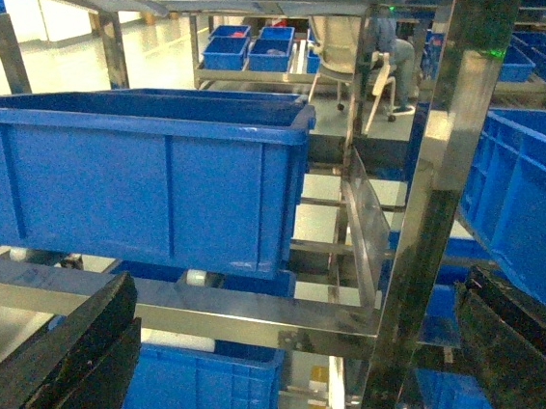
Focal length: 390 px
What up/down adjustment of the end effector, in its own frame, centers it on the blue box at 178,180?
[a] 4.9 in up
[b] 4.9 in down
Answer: [b] 4.9 in down
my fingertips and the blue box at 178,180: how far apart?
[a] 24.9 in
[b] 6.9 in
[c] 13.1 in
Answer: [c] 13.1 in
